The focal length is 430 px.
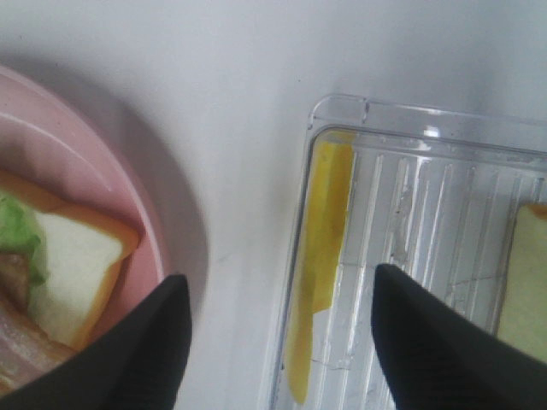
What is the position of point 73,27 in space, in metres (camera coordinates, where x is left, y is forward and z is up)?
(0.090, 0.193, 0.072)

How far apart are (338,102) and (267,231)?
77 millimetres

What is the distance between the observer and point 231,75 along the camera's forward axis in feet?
0.637

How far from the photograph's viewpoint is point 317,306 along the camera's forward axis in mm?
198

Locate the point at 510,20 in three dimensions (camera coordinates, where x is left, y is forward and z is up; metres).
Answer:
(-0.104, 0.189, 0.074)

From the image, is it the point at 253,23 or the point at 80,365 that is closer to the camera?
the point at 80,365

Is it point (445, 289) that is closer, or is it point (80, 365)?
point (80, 365)

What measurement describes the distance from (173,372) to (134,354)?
0.094 feet

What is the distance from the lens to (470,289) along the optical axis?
0.678ft

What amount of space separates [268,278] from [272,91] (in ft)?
0.293

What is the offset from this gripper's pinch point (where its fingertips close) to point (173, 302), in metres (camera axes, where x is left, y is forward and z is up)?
(0.024, -0.019, 0.004)

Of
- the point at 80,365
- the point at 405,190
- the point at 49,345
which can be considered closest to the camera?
the point at 80,365

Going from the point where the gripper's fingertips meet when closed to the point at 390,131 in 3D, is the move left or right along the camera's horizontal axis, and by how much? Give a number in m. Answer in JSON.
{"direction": "right", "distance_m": 0.042}

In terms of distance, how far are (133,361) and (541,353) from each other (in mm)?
172

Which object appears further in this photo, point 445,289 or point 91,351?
point 445,289

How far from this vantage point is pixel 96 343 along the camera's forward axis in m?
0.083

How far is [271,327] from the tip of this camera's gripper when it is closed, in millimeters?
99

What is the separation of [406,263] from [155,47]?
0.153 metres

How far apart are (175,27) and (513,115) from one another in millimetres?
156

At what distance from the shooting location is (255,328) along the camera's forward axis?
212 mm

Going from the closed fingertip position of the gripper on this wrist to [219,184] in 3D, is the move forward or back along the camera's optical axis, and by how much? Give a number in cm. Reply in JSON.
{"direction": "forward", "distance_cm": 8.1}

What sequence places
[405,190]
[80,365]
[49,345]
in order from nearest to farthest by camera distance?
[80,365], [49,345], [405,190]

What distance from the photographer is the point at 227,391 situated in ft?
0.709

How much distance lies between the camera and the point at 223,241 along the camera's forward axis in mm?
206

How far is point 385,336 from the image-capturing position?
0.109 metres

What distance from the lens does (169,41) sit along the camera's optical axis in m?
0.192

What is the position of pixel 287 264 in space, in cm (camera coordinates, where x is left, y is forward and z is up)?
(-0.7, 20.7, -3.6)
